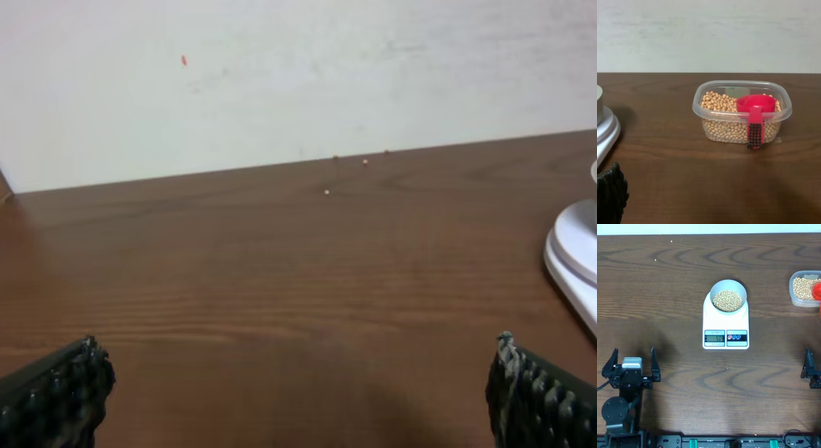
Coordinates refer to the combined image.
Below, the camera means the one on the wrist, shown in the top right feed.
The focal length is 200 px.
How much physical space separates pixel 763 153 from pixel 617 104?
1.120ft

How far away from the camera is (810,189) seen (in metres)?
0.264

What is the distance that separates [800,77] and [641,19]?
46.2 centimetres

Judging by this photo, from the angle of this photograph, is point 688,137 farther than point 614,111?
No

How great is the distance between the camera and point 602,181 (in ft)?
0.280

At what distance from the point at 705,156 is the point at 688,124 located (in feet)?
0.309

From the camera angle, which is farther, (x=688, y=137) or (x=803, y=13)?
(x=803, y=13)

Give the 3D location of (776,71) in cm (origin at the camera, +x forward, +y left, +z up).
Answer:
(59.1, -20.2, 12.0)

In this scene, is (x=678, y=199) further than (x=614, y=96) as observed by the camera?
No

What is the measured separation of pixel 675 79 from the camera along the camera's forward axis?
1.891 feet

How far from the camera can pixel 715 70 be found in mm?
603

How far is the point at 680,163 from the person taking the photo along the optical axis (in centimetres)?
31.6

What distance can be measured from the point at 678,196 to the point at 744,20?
0.452 m

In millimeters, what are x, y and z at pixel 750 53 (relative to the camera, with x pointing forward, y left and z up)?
(567, -118, 167)

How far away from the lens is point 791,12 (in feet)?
1.641

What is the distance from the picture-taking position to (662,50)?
1.906 feet

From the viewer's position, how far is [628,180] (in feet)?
0.963
